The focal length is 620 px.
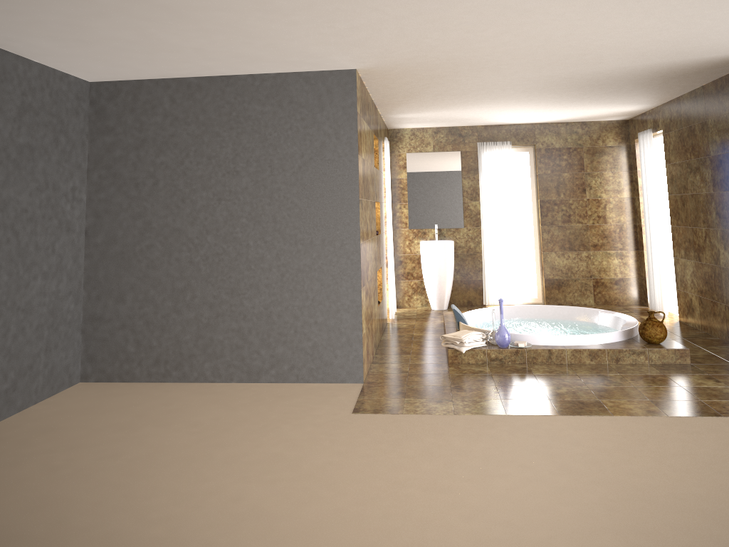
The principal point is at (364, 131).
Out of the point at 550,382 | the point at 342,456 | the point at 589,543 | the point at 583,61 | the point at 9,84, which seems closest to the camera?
the point at 589,543

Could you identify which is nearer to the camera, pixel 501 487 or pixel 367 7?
pixel 501 487

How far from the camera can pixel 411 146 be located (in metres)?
8.81

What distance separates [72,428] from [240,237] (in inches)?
68.2

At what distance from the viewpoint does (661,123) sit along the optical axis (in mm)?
7323

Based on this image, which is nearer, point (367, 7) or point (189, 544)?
point (189, 544)

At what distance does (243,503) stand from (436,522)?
89 centimetres

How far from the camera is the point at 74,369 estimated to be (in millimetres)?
4951

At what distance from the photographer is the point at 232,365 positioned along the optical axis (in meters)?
4.91

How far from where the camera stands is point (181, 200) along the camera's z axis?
5.13m

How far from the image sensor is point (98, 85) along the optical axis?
5334 millimetres

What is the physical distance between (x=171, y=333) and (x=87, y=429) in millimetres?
1130

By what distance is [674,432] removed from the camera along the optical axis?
359 centimetres

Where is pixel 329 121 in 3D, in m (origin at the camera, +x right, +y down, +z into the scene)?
(-0.29, -0.09, 5.07)

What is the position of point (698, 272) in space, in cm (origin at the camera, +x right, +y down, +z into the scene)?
(351, 147, 646)

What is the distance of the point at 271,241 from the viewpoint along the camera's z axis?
5.00 m

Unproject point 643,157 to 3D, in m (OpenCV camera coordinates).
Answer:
(3.56, 0.32, 7.87)

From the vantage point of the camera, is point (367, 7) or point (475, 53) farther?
point (475, 53)

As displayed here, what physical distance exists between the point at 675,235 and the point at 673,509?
16.0 feet

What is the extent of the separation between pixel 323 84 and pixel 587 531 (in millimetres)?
3528

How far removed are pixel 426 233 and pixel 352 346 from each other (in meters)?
3.93

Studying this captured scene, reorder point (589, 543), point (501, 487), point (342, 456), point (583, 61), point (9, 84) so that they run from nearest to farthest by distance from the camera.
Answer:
point (589, 543)
point (501, 487)
point (342, 456)
point (9, 84)
point (583, 61)

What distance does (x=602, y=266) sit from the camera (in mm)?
8330
